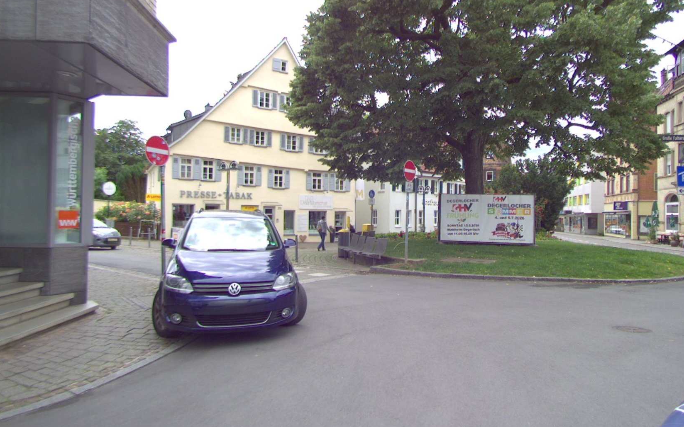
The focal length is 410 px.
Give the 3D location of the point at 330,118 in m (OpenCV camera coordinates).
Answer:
(-0.51, -4.20, 18.86)

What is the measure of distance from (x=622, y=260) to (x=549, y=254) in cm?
182

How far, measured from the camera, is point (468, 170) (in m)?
16.4

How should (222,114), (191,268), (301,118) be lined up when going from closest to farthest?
1. (191,268)
2. (301,118)
3. (222,114)

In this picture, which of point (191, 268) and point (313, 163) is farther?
point (313, 163)

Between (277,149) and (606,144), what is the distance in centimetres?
1892

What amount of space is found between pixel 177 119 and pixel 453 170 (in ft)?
62.3

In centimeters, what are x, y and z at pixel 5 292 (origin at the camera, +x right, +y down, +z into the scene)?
(-420, 95, 533)

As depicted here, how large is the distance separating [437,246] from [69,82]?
1156 cm

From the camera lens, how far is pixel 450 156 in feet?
67.5

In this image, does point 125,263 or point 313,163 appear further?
point 313,163

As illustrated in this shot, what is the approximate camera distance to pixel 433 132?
520 inches

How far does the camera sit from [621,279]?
927 cm

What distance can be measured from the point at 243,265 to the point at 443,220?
1173 centimetres

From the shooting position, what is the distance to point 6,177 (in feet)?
20.9

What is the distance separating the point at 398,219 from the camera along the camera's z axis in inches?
1302

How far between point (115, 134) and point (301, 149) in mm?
29170

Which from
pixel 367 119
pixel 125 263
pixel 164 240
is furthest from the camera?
pixel 367 119

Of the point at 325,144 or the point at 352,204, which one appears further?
the point at 352,204

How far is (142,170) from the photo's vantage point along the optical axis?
3572cm

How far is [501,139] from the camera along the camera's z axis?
22837 mm

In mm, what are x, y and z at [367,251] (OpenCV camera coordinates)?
(810, 1140, 12686)

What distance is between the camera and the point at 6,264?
6.00 metres
